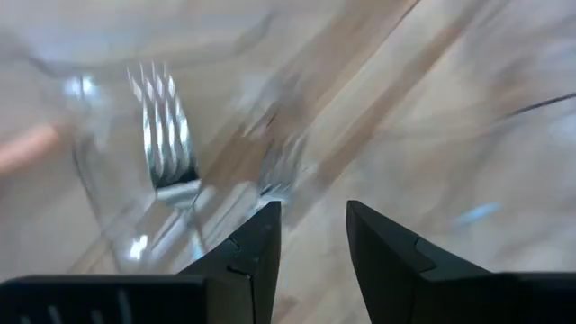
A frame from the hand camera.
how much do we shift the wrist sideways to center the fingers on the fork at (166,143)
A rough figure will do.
left 9 cm

